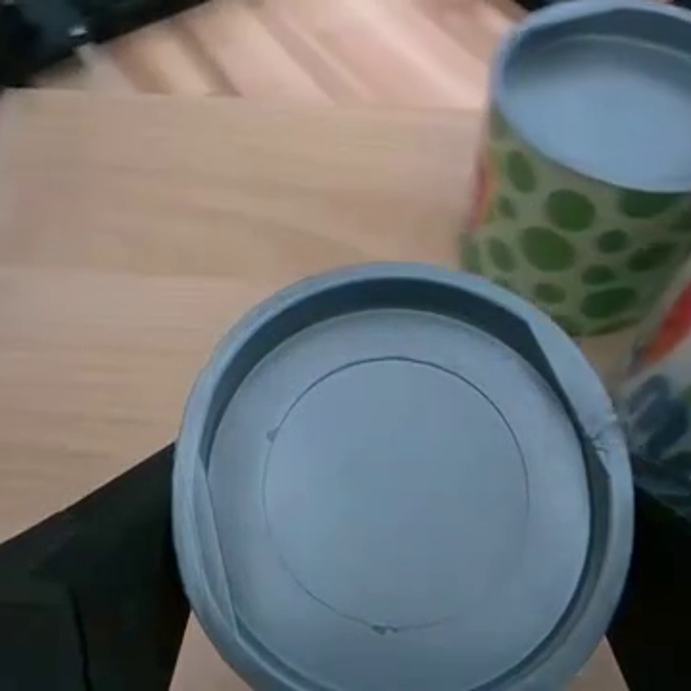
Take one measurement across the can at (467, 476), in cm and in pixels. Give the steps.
Physical size ≈ 6.3 cm
Edge pixels: (173, 476), (628, 476)
Apparent size = 628 − 173 = 455 px
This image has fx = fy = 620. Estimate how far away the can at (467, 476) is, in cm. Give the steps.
Distance from the camera = focal length × physical size / apparent size = 620 × 6.3 / 455 = 8.6 cm
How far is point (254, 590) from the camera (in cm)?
8.9
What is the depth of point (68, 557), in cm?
6.3
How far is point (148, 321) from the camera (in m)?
0.18
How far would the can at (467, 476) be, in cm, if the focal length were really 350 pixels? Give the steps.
Distance from the camera = focal length × physical size / apparent size = 350 × 6.3 / 455 = 4.8 cm
